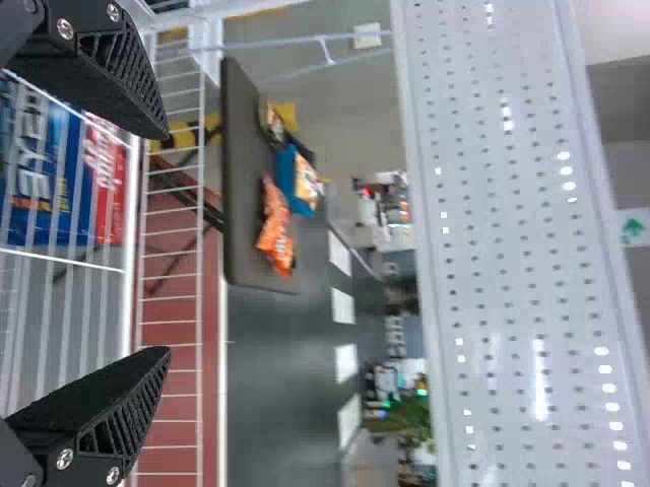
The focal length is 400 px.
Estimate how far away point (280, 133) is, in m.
1.638
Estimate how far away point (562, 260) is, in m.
0.383
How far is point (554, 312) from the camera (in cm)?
37.5
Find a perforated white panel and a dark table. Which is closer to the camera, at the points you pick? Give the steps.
Perforated white panel: pixel (518, 244), depth: about 39.3 cm
Dark table: pixel (244, 184), depth: about 131.3 cm
Depths: 39.3 < 131.3
Closer to the camera: perforated white panel
